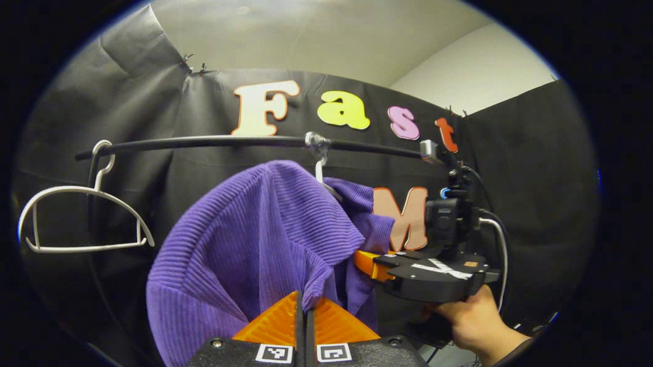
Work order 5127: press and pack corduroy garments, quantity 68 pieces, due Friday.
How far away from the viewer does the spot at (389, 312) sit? Looking through the camera, the spot at (389, 312) is about 610 millimeters away.
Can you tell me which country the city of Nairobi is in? Nairobi is in Kenya.
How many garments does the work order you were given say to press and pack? 68 pieces
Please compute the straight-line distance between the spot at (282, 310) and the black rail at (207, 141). Straight-line distance, the spot at (282, 310) to the black rail at (207, 141): 246 millimeters.
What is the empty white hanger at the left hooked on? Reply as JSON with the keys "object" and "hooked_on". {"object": "empty white hanger", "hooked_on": "black rail"}
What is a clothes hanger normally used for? It is used to hang up clothes so they stay neat and don't crease.
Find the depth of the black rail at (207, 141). In camera coordinates, the black rail at (207, 141) has a depth of 229 millimeters.
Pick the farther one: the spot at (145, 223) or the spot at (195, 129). Between the spot at (145, 223) and the spot at (195, 129), the one lying at greater depth is the spot at (195, 129).
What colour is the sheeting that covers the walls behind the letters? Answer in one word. Black
